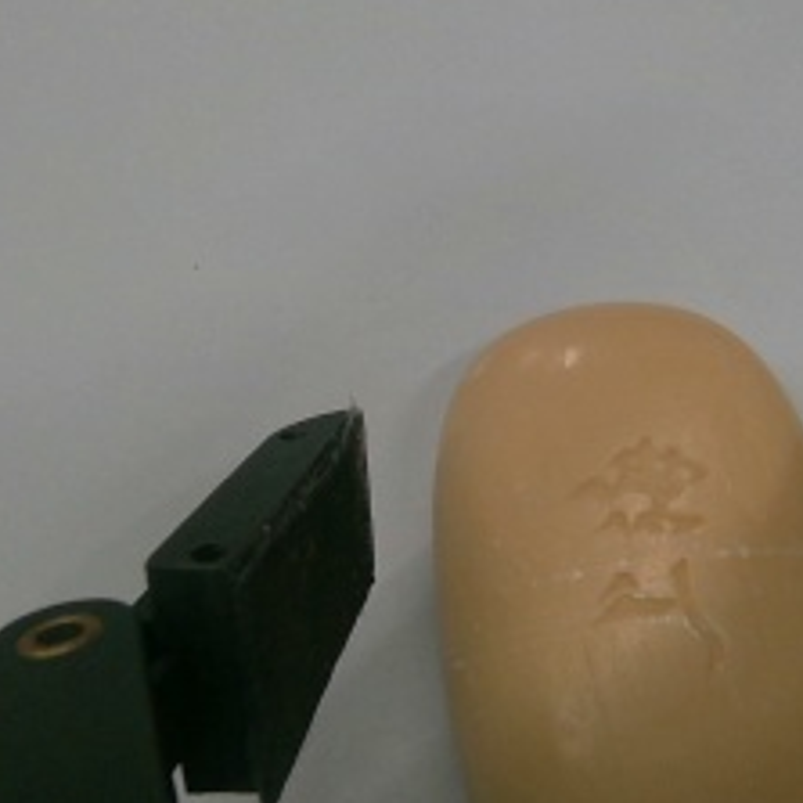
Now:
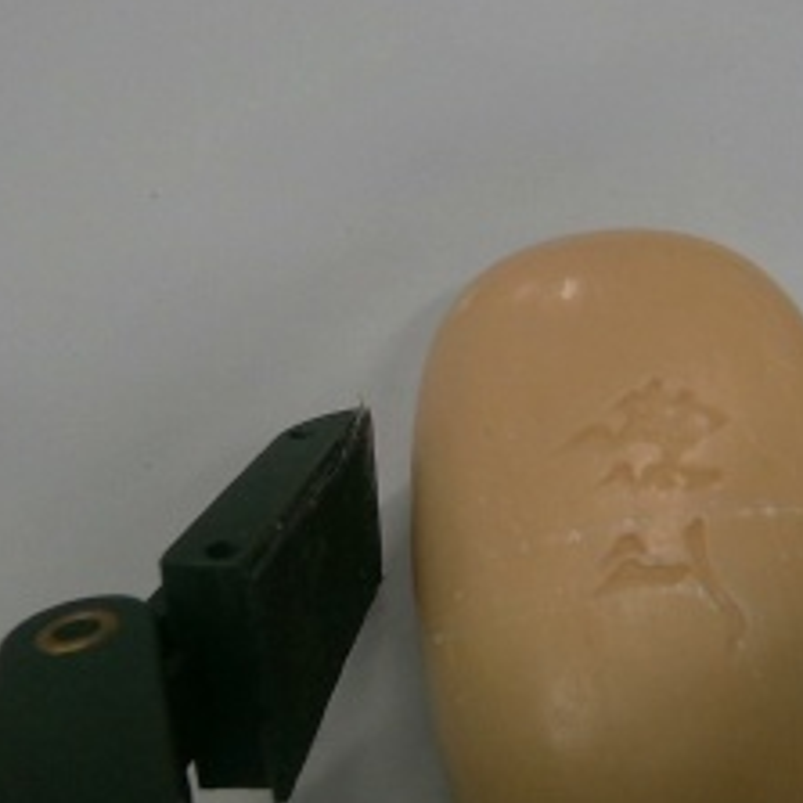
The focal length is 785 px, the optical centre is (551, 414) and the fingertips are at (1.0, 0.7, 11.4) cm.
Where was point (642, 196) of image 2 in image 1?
[634, 267]
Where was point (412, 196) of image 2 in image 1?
[424, 264]
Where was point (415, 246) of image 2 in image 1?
[429, 311]
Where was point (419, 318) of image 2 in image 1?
[434, 380]
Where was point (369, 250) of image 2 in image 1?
[387, 314]
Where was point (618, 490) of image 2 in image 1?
[614, 534]
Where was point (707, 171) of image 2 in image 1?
[694, 245]
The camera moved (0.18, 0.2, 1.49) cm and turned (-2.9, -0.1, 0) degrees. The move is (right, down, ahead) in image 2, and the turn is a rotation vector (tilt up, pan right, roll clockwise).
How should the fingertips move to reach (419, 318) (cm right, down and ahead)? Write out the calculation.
In image 1: (434, 380)
Lens distortion: small
With the camera's turn undone = (434, 380) rotated by (2.9, 0.1, 0) degrees = (435, 340)
Parallax in y = 340 - 318 = 22 px
Pixels from centre = 340 - 414 = -74 px
Depth = (focal length * move down - pixels from centre * move ahead) / parallax = (785 * 0.2 - (-74) * 1.49) / 22 = (157 - (-110.26)) / 22 = 267.26 / 22 = 12.1 cm
Right of the camera = (x - centre x) * depth / focal length = (419 - 551) * 12.1 / 785 = -2.0 cm
Down from the camera = (y - centre y) * depth / focal length = (318 - 414) * 12.1 / 785 = -1.5 cm
Offset = (right, down, depth) - fingertips = (-2.0, -1.5, 12.1) - (1.0, 0.7, 11.4) = (-3.0, -2.2, 0.7) cm
If I closed now, would that point be between the fingertips? no
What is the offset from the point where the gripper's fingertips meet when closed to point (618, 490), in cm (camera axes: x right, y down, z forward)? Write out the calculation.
In image 1: (614, 534)
Lens distortion: small
With the camera's turn undone = (614, 534) rotated by (2.9, 0.1, 0) degrees = (615, 494)
Parallax in y = 494 - 490 = 4 px, too small to triangulate
Depth by eye ≈ 8.9 cm
Right of the camera = (x - centre x) * depth / focal length = (618 - 551) * 8.9 / 785 = 0.8 cm
Down from the camera = (y - centre y) * depth / focal length = (490 - 414) * 8.9 / 785 = 0.9 cm
Offset = (right, down, depth) - fingertips = (0.8, 0.9, 8.9) - (1.0, 0.7, 11.4) = (-0.2, 0.2, -2.5) cm
If I closed now, would that point be between the fingertips? yes
